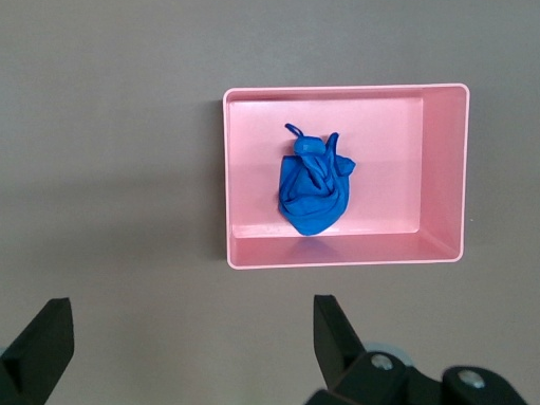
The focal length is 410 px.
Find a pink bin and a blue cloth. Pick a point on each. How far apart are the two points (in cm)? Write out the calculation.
Pink bin: at (402, 132), depth ≈ 62.9 cm
Blue cloth: at (315, 175), depth ≈ 58.8 cm
Difference in the image plane ≈ 15.7 cm
Depth difference = 62.9 - 58.8 = 4.1 cm
Distance = √(difference in the image plane² + depth difference²) = √(15.7² + 4.1²) = 16.2 cm
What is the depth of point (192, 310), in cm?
66.1
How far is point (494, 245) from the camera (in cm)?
65.2
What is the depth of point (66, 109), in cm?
62.3
